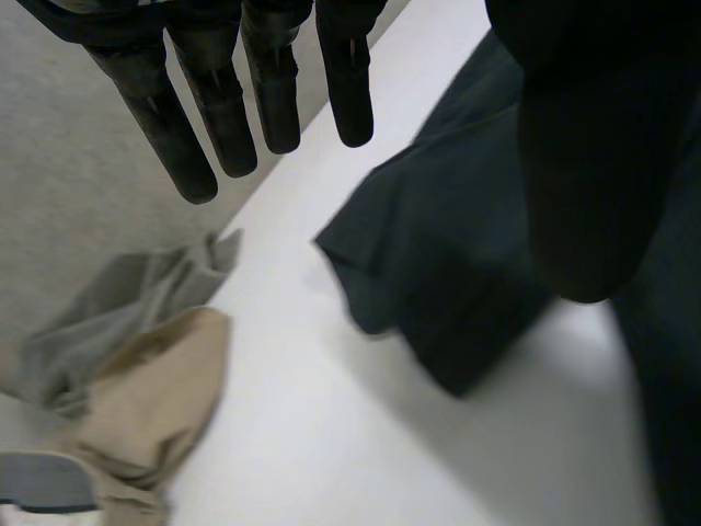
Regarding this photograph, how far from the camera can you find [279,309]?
42.4 cm

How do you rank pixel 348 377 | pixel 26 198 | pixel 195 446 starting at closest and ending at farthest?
pixel 348 377 < pixel 195 446 < pixel 26 198

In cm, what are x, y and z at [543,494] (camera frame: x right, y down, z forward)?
(8.2, 9.8, 18.2)

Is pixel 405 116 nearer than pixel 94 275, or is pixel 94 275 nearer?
pixel 405 116

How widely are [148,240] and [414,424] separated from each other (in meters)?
0.58

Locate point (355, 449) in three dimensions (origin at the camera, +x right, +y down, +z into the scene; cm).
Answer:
(0.2, 11.2, 26.2)

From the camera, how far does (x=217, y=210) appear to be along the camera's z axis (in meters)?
0.72

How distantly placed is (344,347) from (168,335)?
0.888 ft

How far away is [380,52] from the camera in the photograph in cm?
70.5

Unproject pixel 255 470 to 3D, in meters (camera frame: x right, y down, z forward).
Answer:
(-0.070, 0.148, 0.311)

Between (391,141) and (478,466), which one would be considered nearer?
(478,466)

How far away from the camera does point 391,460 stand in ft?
0.79

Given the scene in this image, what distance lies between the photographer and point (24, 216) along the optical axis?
0.59 m

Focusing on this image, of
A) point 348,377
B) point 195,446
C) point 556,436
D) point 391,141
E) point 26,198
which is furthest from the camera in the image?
point 26,198

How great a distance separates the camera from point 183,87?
0.64 meters

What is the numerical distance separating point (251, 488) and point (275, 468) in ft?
0.08

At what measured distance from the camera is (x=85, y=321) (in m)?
0.62

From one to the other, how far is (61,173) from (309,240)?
0.40 m

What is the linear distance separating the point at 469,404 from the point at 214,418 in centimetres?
25.4

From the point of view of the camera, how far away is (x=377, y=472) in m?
0.24

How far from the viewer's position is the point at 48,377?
549mm

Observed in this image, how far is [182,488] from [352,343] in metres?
0.20
